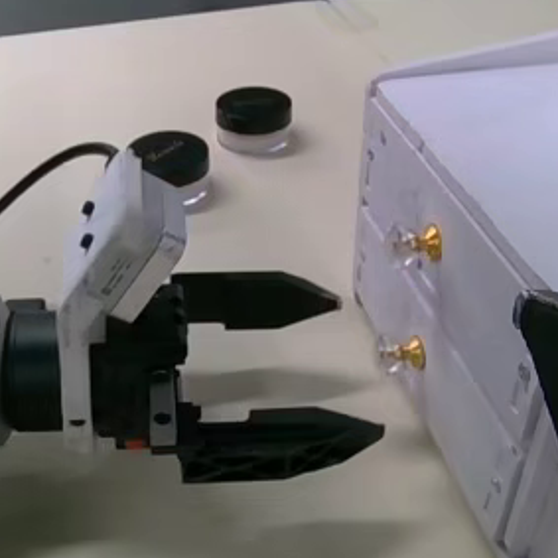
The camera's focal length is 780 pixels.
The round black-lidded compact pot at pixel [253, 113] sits 53.6 centimeters from the camera.
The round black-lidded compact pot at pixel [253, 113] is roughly 5.1 centimeters across.
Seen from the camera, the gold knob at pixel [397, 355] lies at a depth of 32.7 centimeters.
